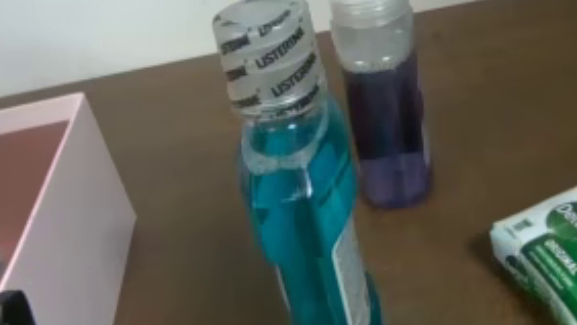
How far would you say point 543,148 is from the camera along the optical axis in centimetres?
40.3

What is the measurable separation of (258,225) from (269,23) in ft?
0.229

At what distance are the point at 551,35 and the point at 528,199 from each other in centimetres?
21.0

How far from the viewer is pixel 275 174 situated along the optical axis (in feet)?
0.710

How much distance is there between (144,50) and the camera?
0.635 meters

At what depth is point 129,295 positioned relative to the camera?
1.259ft

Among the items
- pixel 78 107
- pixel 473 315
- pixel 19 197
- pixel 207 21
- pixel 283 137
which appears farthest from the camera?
pixel 207 21

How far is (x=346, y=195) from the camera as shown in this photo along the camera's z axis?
0.756 ft

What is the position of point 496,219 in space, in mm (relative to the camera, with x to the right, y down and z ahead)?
(115, 31, 362)

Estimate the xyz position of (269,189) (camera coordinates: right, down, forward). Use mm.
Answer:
(-6, 8, 218)

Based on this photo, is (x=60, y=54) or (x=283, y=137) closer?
(x=283, y=137)

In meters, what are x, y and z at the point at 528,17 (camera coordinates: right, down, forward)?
(0.210, -0.126, 0.551)

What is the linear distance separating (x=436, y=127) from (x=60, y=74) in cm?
38.3

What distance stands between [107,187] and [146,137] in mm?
136

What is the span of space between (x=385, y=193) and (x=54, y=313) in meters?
0.183

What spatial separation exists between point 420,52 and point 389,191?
0.655 feet

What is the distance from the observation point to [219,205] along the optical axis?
17.04 inches

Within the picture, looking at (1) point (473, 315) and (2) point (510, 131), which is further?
(2) point (510, 131)

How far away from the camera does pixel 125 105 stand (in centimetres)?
58.2

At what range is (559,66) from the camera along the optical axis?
0.477 m

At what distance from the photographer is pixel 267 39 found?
195 mm

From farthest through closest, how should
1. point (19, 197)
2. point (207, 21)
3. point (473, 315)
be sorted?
point (207, 21) > point (19, 197) > point (473, 315)
